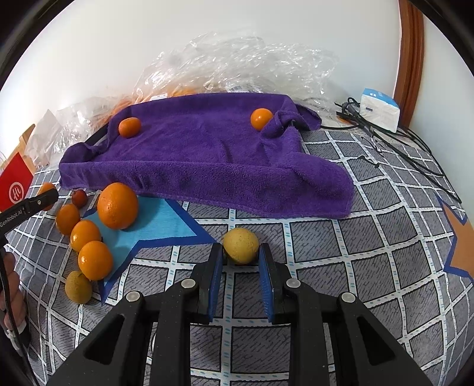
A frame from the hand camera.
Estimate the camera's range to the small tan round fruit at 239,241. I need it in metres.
Relative to the camera, the small tan round fruit at 239,241 sits at a depth of 0.109 m.
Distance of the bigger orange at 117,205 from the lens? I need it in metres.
Relative to the camera, the bigger orange at 117,205 sits at a depth of 0.126 m.
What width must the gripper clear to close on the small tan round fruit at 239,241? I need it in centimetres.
The physical width of the small tan round fruit at 239,241 comes out to 2.4 cm.
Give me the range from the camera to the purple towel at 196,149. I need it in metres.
The purple towel at 196,149 sits 0.209 m from the camera.
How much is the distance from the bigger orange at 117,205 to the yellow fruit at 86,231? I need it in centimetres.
From the bigger orange at 117,205 to the yellow fruit at 86,231 it is 4.1 cm.
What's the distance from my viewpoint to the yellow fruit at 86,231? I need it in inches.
In camera coordinates, the yellow fruit at 86,231 has a depth of 4.6 in.
